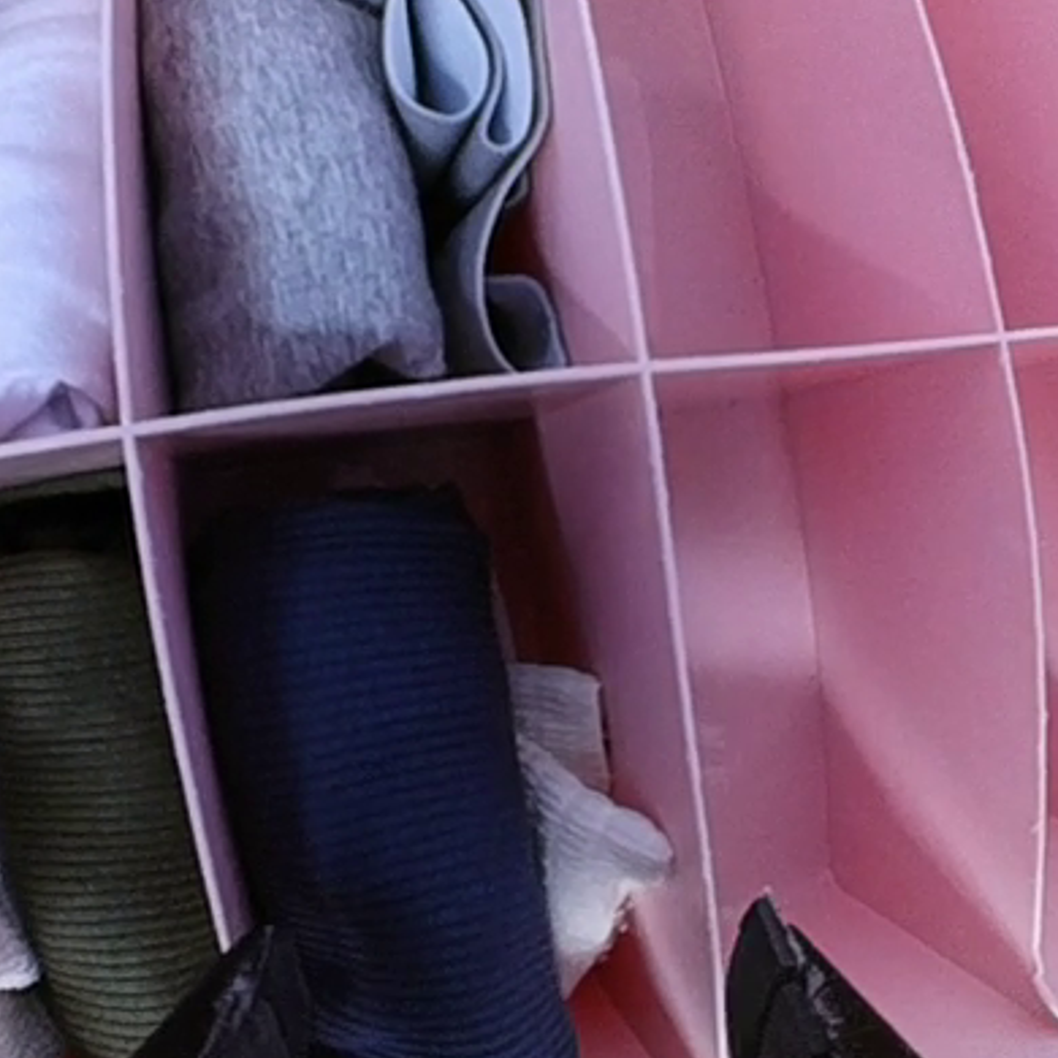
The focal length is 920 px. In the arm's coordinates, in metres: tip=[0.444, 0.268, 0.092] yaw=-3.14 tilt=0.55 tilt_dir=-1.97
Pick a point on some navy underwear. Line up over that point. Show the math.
Navy underwear: pixel (373, 817)
Going straight down, the gripper lands at: (488, 920)
Error right in the image ≈ -0.014 m
Error up in the image ≈ 0.015 m
Image right, in the arm's axes = (cos(yaw), sin(yaw)) = (cos(-3.14), sin(-3.14)) = (-1.000, -0.002)
Image up, in the arm's axes = (-sin(yaw), cos(yaw)) = (0.002, -1.000)
Move = error right × image right + error up × image up = -0.014 × (-1.000, -0.002) + 0.015 × (0.002, -1.000) = (0.014, -0.015) m
New position = tip + move = (0.444, 0.268) + (0.014, -0.015) = (0.458, 0.253) m
Distance to move = √(0.014² + (-0.015)²) = 0.021 m
Lined up before the move (within 0.02 m)? 0.021 ≥ 0.02, so no
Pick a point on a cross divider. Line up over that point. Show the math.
Cross divider: pixel (386, 402)
Going straight down, the gripper lands at: (488, 920)
Error right in the image ≈ -0.013 m
Error up in the image ≈ 0.065 m
Image right, in the arm's axes = (cos(yaw), sin(yaw)) = (cos(-3.14), sin(-3.14)) = (-1.000, -0.002)
Image up, in the arm's axes = (-sin(yaw), cos(yaw)) = (0.002, -1.000)
Move = error right × image right + error up × image up = -0.013 × (-1.000, -0.002) + 0.065 × (0.002, -1.000) = (0.013, -0.065) m
New position = tip + move = (0.444, 0.268) + (0.013, -0.065) = (0.457, 0.203) m
Distance to move = √(0.013² + (-0.065)²) = 0.066 m
Lined up before the move (within 0.02 m)? 0.066 ≥ 0.02, so no
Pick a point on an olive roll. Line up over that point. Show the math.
Olive roll: pixel (88, 763)
Going straight down, the gripper lands at: (488, 920)
Error right in the image ≈ -0.053 m
Error up in the image ≈ 0.020 m
Image right, in the arm's axes = (cos(yaw), sin(yaw)) = (cos(-3.14), sin(-3.14)) = (-1.000, -0.002)
Image up, in the arm's axes = (-sin(yaw), cos(yaw)) = (0.002, -1.000)
Move = error right × image right + error up × image up = -0.053 × (-1.000, -0.002) + 0.020 × (0.002, -1.000) = (0.053, -0.020) m
New position = tip + move = (0.444, 0.268) + (0.053, -0.020) = (0.497, 0.248) m
Distance to move = √(0.053² + (-0.020)²) = 0.057 m
Lined up before the move (within 0.02 m)? 0.057 ≥ 0.02, so no
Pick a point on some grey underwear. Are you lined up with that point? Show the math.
Grey underwear: pixel (278, 139)
Going straight down, the gripper lands at: (488, 920)
Error right in the image ≈ -0.027 m
Error up in the image ≈ 0.101 m
Image right, in the arm's axes = (cos(yaw), sin(yaw)) = (cos(-3.14), sin(-3.14)) = (-1.000, -0.002)
Image up, in the arm's axes = (-sin(yaw), cos(yaw)) = (0.002, -1.000)
Move = error right × image right + error up × image up = -0.027 × (-1.000, -0.002) + 0.101 × (0.002, -1.000) = (0.027, -0.101) m
New position = tip + move = (0.444, 0.268) + (0.027, -0.101) = (0.471, 0.167) m
Distance to move = √(0.027² + (-0.101)²) = 0.105 m
Lined up (within 0.02 m)? 0.105 ≥ 0.02, so no
